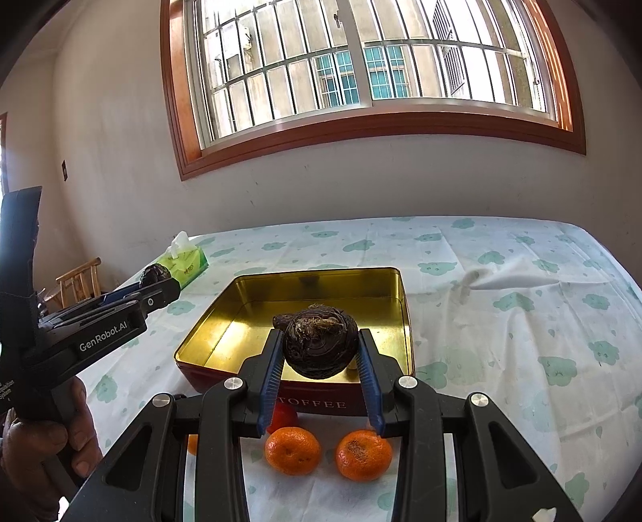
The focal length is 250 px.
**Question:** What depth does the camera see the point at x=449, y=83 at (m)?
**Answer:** Depth: 0.604 m.

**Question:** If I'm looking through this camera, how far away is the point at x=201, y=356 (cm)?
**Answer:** Roughly 26.5 cm.

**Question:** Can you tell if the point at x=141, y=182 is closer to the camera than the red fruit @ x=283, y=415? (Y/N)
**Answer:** N

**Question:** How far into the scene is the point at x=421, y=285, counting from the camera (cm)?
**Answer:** I'd say 34.6 cm.

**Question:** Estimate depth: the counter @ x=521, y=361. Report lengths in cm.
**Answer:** About 17.9 cm from the camera.

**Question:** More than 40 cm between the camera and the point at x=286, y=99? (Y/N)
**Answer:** Y

